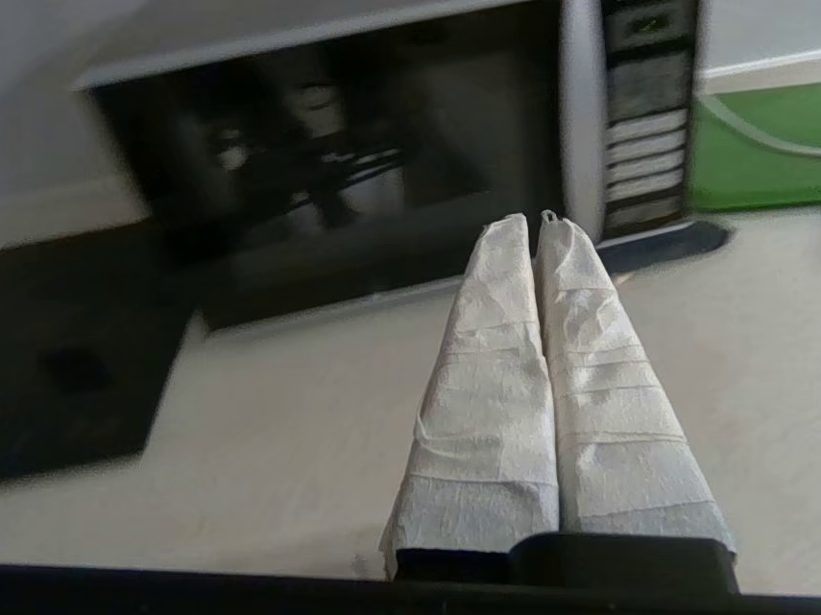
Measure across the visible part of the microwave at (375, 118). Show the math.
Real size: about 47.0 cm
Edges: (125, 167), (698, 57)
Size in the image = sqrt((698 - 125)^2 + (167 - 57)^2) = 583 px
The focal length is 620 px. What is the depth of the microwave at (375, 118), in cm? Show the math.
Depth = focal length * real size / size in the image = 620 * 47.0 / 583 = 50.0 cm
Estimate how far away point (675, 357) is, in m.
0.514
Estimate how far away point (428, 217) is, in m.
0.555
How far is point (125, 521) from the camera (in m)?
0.460
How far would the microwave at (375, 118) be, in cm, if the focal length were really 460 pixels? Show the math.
Depth = focal length * real size / size in the image = 460 * 47.0 / 583 = 37.1 cm
